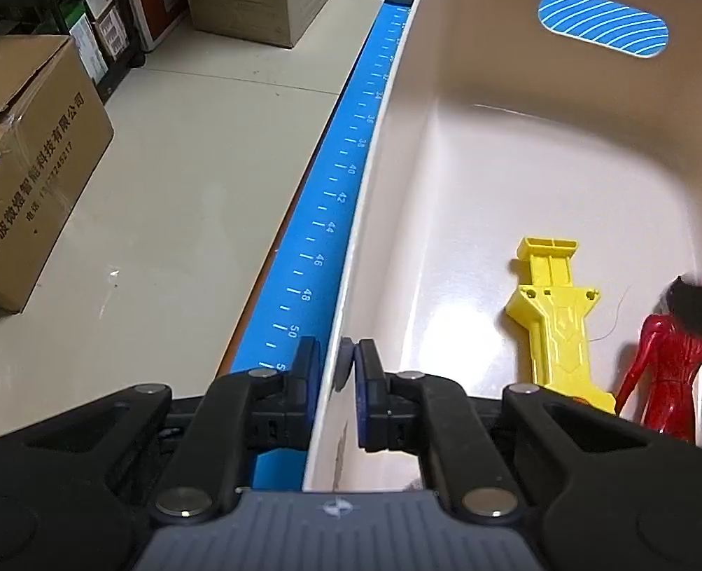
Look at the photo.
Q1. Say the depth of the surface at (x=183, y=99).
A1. 91.7cm

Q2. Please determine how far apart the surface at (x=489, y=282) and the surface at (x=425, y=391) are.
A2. 16.3cm

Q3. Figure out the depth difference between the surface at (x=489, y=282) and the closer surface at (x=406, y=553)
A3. 20.3cm

